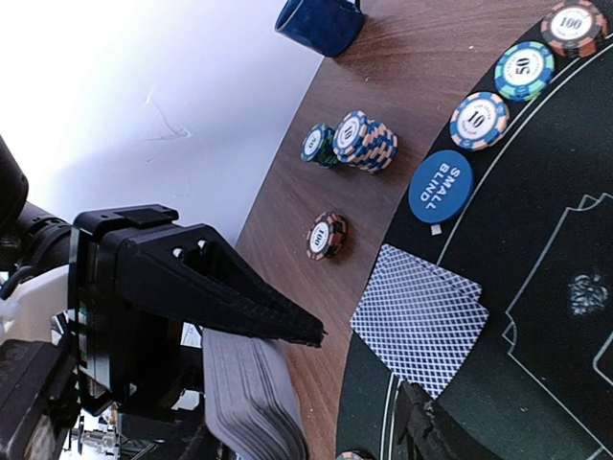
- forward reach from the fingertips to the blue disc near column 443, row 179: 12.0 cm
- forward reach from the fingertips to the blue mug: 34.9 cm
- the blue mug lateral displacement from the fingertips: right 1.6 cm
- in-hand camera vertical offset from the gripper axis to the blue mug: up 17.3 cm
- in-plane offset from the gripper axis to the blue disc near column 443, row 179: right 7.9 cm / up 3.9 cm
